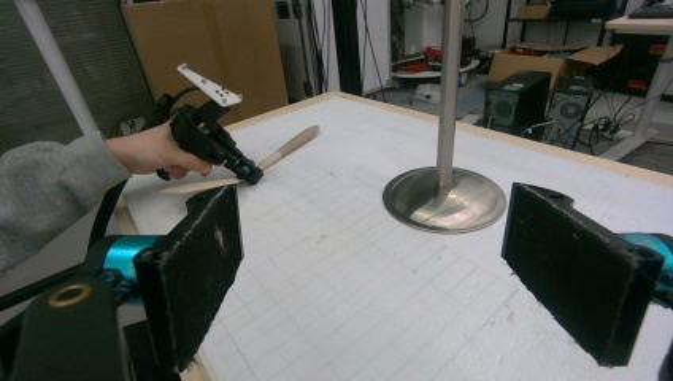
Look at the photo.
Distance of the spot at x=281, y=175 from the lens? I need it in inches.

~21 in

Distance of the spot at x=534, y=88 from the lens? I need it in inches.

~68 in

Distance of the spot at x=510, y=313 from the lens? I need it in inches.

~11 in

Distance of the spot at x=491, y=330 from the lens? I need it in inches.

~11 in

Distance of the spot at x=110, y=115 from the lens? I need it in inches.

~93 in

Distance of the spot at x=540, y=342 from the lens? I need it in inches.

~10 in

